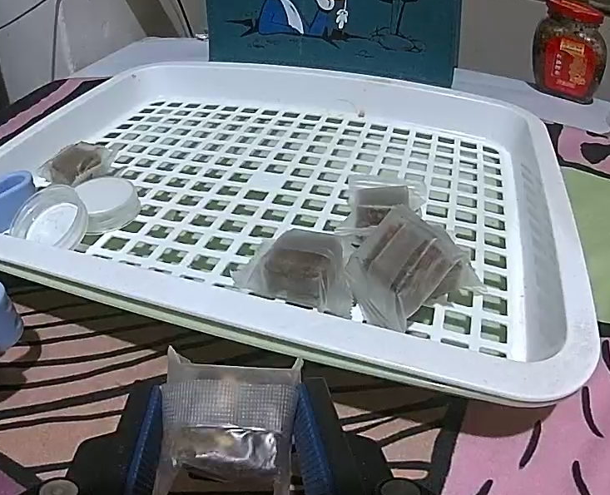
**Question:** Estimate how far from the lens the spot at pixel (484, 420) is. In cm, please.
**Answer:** 17

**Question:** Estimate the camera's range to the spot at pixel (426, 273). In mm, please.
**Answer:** 177

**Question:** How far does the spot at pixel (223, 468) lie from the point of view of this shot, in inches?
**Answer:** 4

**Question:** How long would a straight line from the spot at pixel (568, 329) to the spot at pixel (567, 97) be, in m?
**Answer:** 0.41

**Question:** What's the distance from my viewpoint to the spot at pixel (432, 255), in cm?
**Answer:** 18

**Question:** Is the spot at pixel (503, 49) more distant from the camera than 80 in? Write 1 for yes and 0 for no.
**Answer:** 0

